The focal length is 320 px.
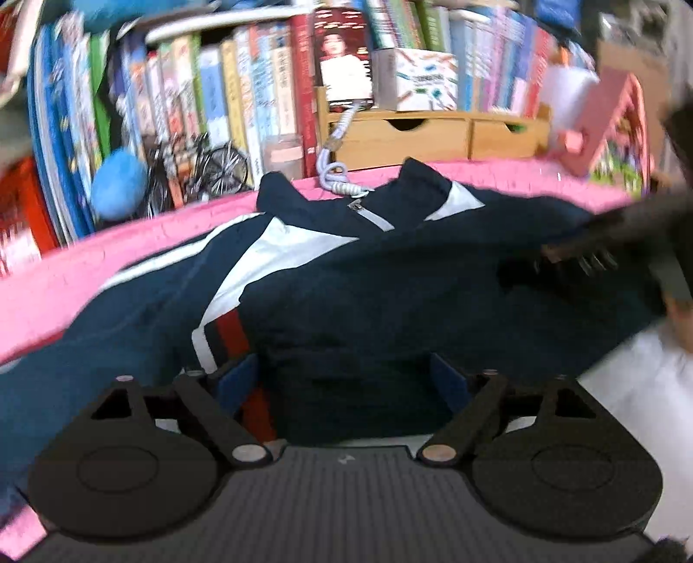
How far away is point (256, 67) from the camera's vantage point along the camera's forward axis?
1.098 feet

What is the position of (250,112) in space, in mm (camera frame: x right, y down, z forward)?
(-123, -218, 368)

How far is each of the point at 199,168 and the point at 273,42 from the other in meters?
0.189

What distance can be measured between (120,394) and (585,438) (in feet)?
0.408

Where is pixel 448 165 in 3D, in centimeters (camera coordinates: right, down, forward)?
(15.2, -17.2, 44.7)

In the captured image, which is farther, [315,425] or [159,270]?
[159,270]

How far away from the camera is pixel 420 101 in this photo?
1.331 feet

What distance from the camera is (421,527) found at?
4.0 centimetres

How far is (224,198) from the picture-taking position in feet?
1.212

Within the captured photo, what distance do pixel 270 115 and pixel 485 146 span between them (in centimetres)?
35.2

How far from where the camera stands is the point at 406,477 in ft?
0.173

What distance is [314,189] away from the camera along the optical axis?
0.365m

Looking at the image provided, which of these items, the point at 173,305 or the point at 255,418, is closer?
the point at 255,418

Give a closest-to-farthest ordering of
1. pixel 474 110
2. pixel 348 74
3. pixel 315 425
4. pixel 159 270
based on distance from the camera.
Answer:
pixel 315 425, pixel 159 270, pixel 348 74, pixel 474 110

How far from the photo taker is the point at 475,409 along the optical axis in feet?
0.249

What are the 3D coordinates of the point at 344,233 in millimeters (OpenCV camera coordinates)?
(-1, -37, 254)

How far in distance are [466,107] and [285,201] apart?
39.2 cm

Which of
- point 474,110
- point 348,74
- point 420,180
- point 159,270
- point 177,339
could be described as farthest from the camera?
point 474,110

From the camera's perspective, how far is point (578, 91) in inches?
17.07

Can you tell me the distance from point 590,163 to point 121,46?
70.7 cm

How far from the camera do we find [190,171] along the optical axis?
35.9 cm

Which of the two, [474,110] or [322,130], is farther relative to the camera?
[474,110]

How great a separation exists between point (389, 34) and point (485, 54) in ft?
0.559
